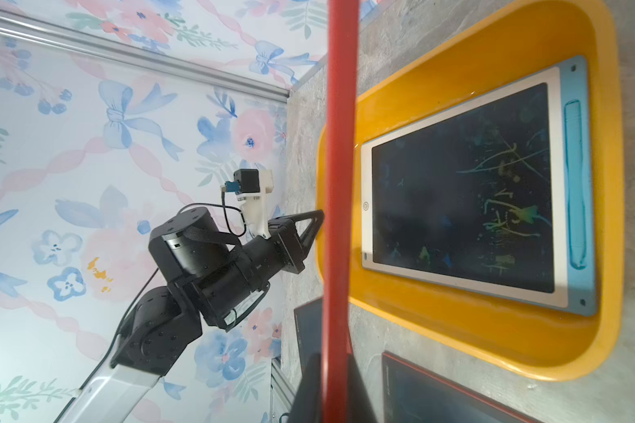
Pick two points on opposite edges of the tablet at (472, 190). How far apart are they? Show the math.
True size ≈ 28.9 cm
Opposite edges: (361, 195), (590, 185)
Apparent size = √((590 - 361)² + (195 - 185)²) = 229 px
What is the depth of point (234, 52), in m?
0.680
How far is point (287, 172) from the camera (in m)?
0.815
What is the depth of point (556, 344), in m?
0.202
